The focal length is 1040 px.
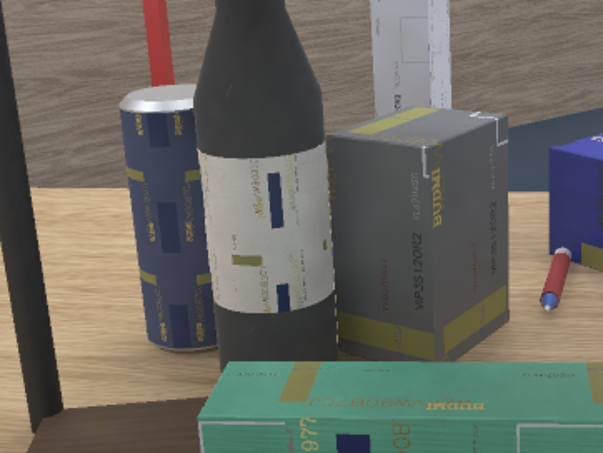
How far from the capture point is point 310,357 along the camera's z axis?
0.503 m

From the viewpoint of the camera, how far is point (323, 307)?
0.503 m

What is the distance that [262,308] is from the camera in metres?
0.490

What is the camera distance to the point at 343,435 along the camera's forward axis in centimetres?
38.4

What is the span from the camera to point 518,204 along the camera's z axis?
759 mm

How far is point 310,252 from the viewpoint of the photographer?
489 millimetres

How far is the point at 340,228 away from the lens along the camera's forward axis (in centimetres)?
51.3

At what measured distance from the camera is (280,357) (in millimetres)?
498
